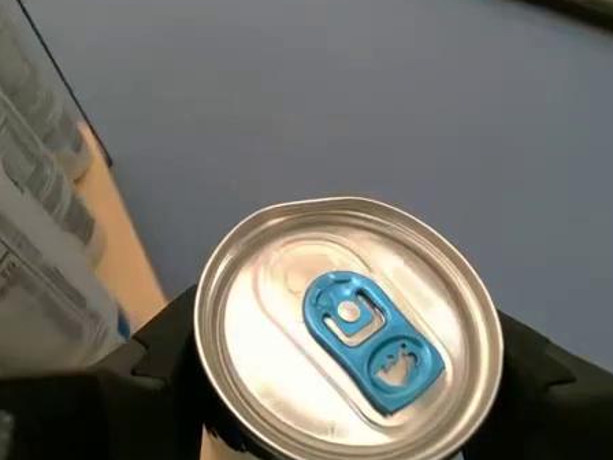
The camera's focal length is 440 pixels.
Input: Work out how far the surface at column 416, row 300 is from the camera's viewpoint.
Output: around 3.3 inches
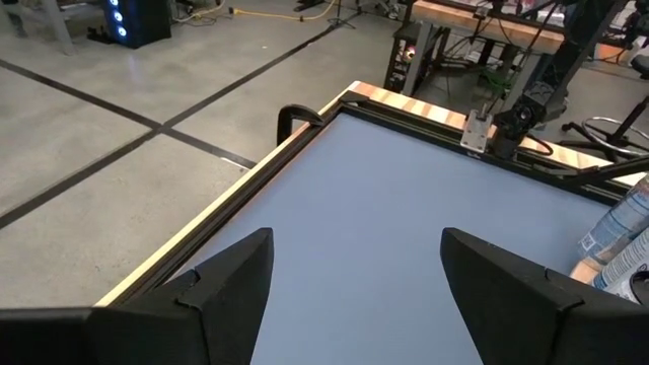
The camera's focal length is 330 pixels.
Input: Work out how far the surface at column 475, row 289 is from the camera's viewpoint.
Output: around 3.4 inches
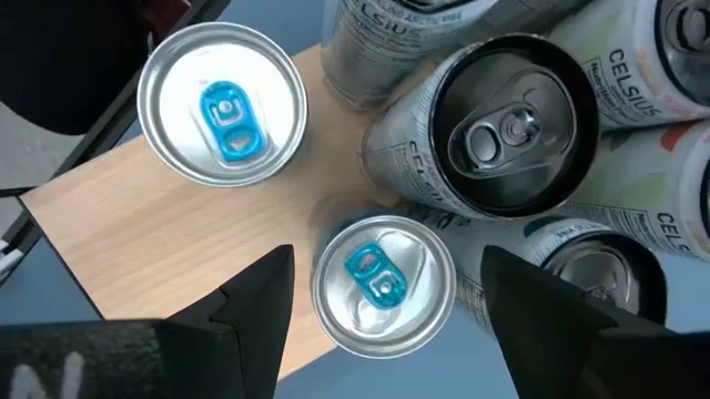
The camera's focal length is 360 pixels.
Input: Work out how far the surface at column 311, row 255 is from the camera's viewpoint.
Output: around 10.2 inches
